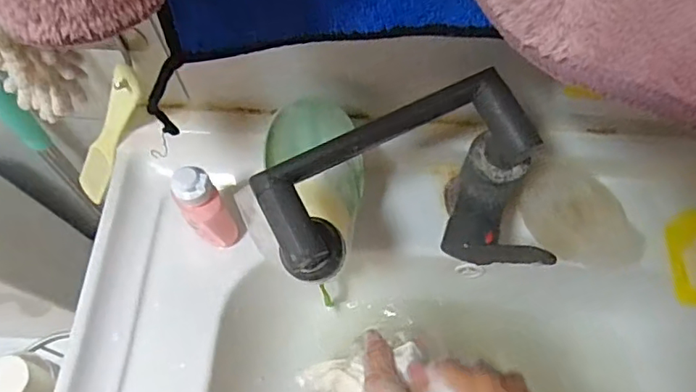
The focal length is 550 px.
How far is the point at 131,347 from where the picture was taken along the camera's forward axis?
487 mm

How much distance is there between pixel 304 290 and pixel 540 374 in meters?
0.26

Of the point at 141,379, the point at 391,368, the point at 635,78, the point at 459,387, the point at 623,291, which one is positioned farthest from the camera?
the point at 623,291

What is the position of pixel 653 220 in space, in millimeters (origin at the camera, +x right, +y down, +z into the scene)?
(298, 24, 539)

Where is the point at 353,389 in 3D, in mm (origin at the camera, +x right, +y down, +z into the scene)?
(4, 148, 423)

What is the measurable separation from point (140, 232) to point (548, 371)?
42.7cm

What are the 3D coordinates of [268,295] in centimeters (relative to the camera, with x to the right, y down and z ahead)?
(-7.9, 9.9, 55.2)

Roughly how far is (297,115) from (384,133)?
0.421ft

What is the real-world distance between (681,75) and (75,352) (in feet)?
1.56

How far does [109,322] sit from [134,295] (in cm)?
3.1

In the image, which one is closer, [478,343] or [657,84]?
[657,84]

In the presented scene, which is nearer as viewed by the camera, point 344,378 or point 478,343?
point 344,378

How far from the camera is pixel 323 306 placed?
1.950ft

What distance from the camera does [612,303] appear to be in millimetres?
549

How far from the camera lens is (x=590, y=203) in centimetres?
50.7

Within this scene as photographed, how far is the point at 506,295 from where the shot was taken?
583mm

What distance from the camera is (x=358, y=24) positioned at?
266mm

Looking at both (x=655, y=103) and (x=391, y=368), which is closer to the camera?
(x=655, y=103)

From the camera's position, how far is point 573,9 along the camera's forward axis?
0.15m

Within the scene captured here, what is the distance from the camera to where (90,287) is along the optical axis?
0.49m

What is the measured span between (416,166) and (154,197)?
0.839 ft

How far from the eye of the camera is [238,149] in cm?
53.9

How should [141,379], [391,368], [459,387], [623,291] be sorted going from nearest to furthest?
[459,387]
[391,368]
[141,379]
[623,291]
